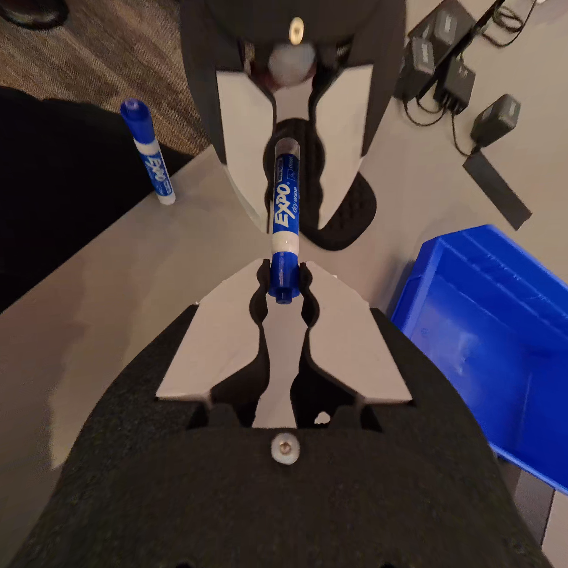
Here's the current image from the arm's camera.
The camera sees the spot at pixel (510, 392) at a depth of 36.2 cm.
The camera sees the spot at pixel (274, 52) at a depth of 11.4 cm.
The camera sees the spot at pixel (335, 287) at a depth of 10.4 cm.
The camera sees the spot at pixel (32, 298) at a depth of 22.4 cm.
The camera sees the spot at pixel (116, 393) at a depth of 6.2 cm.
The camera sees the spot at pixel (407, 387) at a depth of 6.5 cm.
